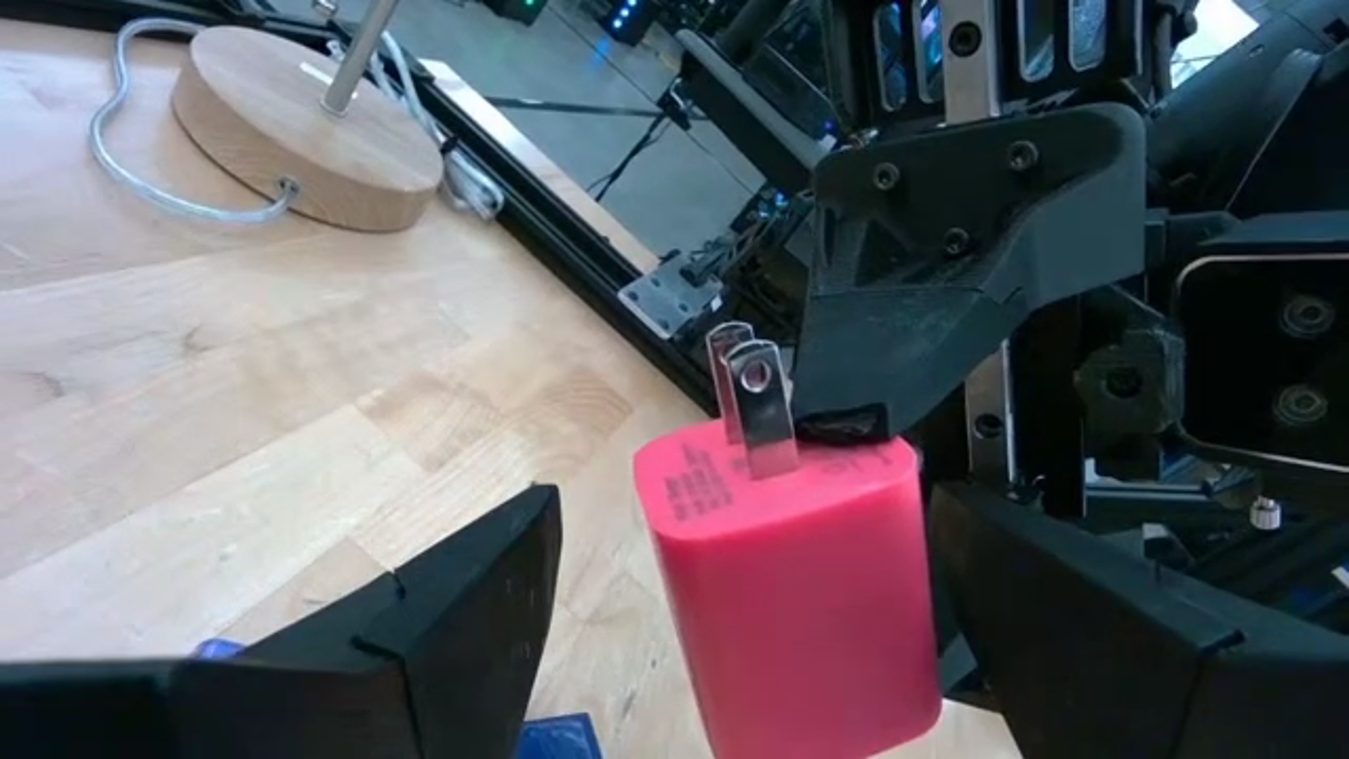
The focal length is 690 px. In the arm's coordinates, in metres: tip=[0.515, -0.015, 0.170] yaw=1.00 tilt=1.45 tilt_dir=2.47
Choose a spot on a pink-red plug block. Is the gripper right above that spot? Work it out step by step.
Pink-red plug block: pixel (791, 580)
Spot straight below the gripper: (743, 505)
Error right in the picture ≈ -0.003 m
Error up in the picture ≈ -0.026 m
Picture right, in the arm's axes = (cos(yaw), sin(yaw)) = (cos(1.00), sin(1.00)) = (0.540, 0.841)
Picture up, in the arm's axes = (-sin(yaw), cos(yaw)) = (-0.841, 0.540)
Move = error right × picture right + error up × picture up = -0.003 × (0.540, 0.841) + (-0.026) × (-0.841, 0.540) = (0.020, -0.017) m
New position = tip + move = (0.515, -0.015) + (0.020, -0.017) = (0.535, -0.032) m
Distance to move = √(0.020² + (-0.017)²) = 0.026 m
Lined up (within 0.02 m)? 0.026 ≥ 0.02, so no
